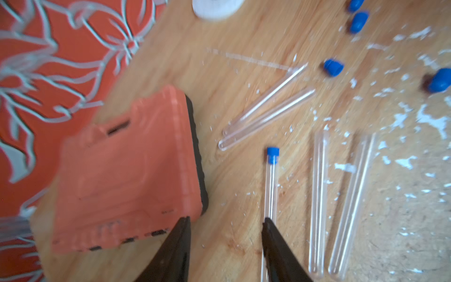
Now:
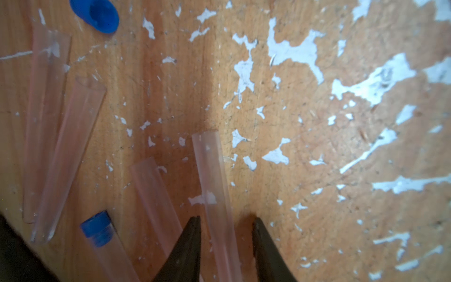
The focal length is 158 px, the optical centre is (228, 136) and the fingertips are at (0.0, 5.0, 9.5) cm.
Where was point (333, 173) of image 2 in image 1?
[439, 184]
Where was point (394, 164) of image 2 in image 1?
out of view
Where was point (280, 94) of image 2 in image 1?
[417, 135]
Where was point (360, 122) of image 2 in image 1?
out of view
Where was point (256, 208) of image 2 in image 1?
[380, 186]
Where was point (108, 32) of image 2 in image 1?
[329, 75]
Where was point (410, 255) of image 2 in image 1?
out of view
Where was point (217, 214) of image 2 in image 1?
[352, 179]
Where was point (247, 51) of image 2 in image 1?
[404, 111]
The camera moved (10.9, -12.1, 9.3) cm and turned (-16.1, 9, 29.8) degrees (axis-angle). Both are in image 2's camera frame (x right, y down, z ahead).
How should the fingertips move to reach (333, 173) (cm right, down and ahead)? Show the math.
Same point in image 1: (439, 184)
Lens distortion: small
With the camera's turn undone = (439, 184) rotated by (16.1, -9, -29.8) degrees = (375, 46)
Parallax in y = 46 - 173 = -127 px
Pixels from centre = 46 - 136 = -90 px
Depth = (focal length * move down - pixels from centre * move ahead) / parallax = (158 * (-12.1) - (-90) * 9.3) / (-127) = (-1911.8 - (-837)) / (-127) = -1074.8 / (-127) = 8.5 cm
Right of the camera ≈ 5.6 cm
Down from the camera ≈ 1.8 cm
Offset = (right, down, depth) - fingertips = (5.6, 1.8, 8.5) - (0.0, 5.0, 9.5) = (5.6, -3.2, -1.0) cm
Between the fingers? no
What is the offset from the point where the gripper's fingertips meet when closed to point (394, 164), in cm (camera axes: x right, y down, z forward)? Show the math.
Same point in image 1: out of view, so can't triangulate
Estimated depth ≈ 7.6 cm
Right of the camera = (x - centre x) * depth / focal length = (394 - 228) * 7.6 / 158 = 8.0 cm
Down from the camera = (y - centre y) * depth / focal length = (164 - 136) * 7.6 / 158 = 1.3 cm
Offset = (right, down, depth) - fingertips = (8.0, 1.3, 7.6) - (0.0, 5.0, 9.5) = (8.0, -3.7, -1.9) cm
Between the fingers? no
